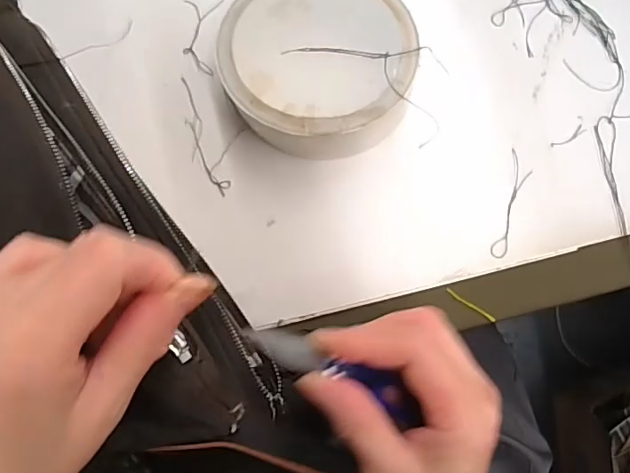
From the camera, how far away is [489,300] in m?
0.259

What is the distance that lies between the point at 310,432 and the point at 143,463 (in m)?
0.083

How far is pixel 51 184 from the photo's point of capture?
221 millimetres

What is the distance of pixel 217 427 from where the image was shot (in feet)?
0.648

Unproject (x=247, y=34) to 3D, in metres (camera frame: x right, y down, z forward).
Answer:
(-0.028, -0.095, 0.243)

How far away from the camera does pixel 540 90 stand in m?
0.268

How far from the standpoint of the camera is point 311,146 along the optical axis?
10.66 inches

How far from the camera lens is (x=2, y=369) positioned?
0.441ft

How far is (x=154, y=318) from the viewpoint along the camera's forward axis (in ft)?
0.564

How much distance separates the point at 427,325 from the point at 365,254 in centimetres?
5.5

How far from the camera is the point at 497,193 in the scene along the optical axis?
26.2 cm

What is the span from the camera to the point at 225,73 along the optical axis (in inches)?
9.47

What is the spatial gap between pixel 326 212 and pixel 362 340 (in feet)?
0.253

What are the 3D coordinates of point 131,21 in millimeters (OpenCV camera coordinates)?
(-101, -129, 290)

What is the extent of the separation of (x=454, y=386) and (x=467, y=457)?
0.100 feet

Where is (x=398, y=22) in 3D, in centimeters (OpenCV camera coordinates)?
(4.1, -9.9, 23.8)
